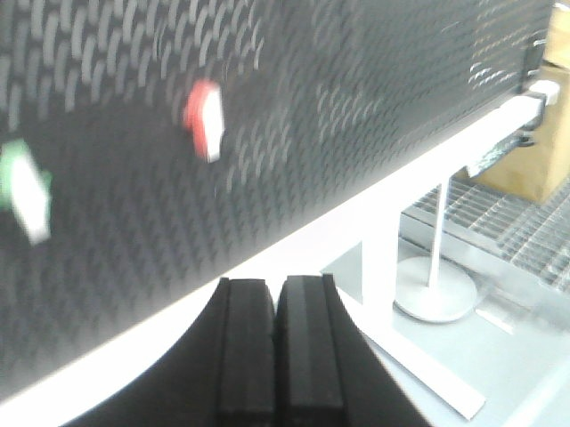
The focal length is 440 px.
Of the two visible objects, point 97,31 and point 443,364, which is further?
point 443,364

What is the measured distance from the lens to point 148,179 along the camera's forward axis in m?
0.324

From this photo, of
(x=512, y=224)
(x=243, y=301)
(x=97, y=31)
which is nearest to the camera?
(x=243, y=301)

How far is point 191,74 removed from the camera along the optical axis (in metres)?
0.312

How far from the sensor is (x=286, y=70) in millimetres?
368

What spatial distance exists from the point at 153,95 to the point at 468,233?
1.310 metres

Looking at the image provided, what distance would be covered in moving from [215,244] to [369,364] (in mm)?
326

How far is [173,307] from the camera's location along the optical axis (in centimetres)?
39.4

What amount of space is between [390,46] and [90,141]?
1.008 feet

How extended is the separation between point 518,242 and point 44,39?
1476mm

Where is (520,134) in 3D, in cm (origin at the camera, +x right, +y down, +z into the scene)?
(40.1, -9.6, 72.3)

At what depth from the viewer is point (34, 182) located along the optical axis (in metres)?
0.260

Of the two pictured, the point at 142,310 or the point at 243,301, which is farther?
the point at 142,310

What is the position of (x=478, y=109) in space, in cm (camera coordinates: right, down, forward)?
(29.0, -11.9, 63.0)

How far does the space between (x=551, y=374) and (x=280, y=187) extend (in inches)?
45.52

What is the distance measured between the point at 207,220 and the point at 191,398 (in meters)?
0.313

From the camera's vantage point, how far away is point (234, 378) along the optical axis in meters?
0.074

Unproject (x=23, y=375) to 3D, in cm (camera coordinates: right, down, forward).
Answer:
(-18.6, 13.5, 32.7)

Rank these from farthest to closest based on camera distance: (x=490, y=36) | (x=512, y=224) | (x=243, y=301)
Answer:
1. (x=512, y=224)
2. (x=490, y=36)
3. (x=243, y=301)

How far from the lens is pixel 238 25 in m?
0.321

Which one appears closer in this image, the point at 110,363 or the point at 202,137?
the point at 202,137

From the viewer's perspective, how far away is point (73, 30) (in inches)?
10.07

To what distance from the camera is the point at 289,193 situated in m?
0.432
